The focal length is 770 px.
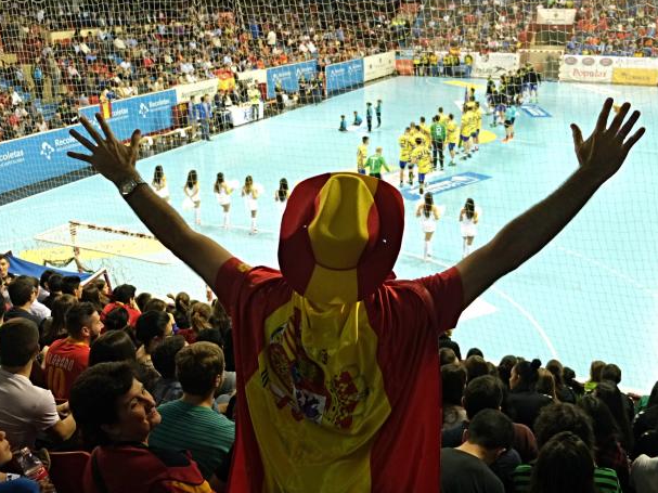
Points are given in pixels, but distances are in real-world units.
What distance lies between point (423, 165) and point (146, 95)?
7.40 metres

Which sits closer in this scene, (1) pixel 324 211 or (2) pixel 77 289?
(1) pixel 324 211

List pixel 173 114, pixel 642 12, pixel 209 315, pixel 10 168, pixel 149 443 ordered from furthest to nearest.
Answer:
pixel 642 12 → pixel 173 114 → pixel 10 168 → pixel 209 315 → pixel 149 443

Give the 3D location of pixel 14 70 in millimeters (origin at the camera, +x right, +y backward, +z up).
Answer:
(-7428, -18436, 4153)

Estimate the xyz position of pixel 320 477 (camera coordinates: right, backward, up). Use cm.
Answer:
(-2, -167, -50)

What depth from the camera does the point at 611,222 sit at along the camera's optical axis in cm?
1304

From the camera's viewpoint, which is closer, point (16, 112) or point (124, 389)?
point (124, 389)

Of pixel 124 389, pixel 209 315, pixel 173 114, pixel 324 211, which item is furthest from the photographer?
pixel 173 114

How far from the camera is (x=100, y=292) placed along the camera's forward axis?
7.36 metres

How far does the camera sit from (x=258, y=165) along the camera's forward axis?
17.7 m

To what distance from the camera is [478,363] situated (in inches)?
200

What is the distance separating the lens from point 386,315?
5.42ft

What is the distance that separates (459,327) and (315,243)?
8418 millimetres

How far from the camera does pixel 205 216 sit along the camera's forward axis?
1460cm

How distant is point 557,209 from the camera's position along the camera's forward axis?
1.71m

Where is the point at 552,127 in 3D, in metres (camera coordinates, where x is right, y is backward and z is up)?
(5.99, -20.37, 3.20)

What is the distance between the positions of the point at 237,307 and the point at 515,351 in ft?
25.2

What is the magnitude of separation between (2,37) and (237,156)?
22.9 feet

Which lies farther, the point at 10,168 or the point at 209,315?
the point at 10,168

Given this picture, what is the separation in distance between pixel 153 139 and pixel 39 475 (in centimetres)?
1657

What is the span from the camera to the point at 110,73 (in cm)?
2074

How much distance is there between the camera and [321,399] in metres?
1.66

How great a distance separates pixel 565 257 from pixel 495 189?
157 inches
